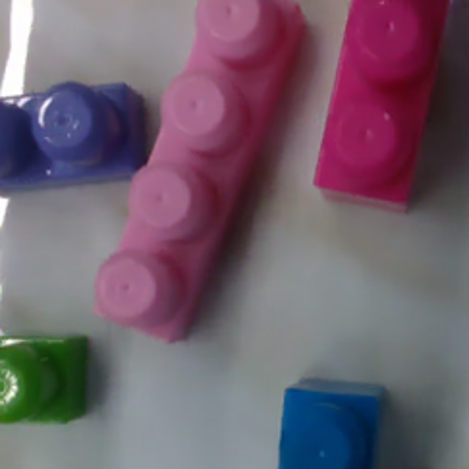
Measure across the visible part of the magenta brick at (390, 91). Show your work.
Physical span ≈ 3.1 cm
Opposite edges: (336, 80), (429, 99)
Span in the image = √((429 - 336)² + (99 - 80)²) = 95 px
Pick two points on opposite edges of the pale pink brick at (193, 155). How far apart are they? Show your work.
Physical span ≈ 3.5 cm
Opposite edges: (154, 141), (248, 176)
Span in the image = √((248 - 154)² + (176 - 141)²) = 100 px
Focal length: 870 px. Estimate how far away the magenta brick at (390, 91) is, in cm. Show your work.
Distance from the camera = focal length × physical span / span in the image = 870 × 3.1 / 95 = 28.4 cm
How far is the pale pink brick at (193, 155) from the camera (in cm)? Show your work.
Distance from the camera = focal length × physical span / span in the image = 870 × 3.5 / 100 = 30.4 cm
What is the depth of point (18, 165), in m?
0.30
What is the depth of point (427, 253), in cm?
31.8
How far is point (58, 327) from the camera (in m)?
0.33
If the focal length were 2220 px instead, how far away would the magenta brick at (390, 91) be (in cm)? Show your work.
Distance from the camera = focal length × physical span / span in the image = 2220 × 3.1 / 95 = 72.4 cm
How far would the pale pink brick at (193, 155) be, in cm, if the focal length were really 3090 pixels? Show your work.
Distance from the camera = focal length × physical span / span in the image = 3090 × 3.5 / 100 = 108.2 cm
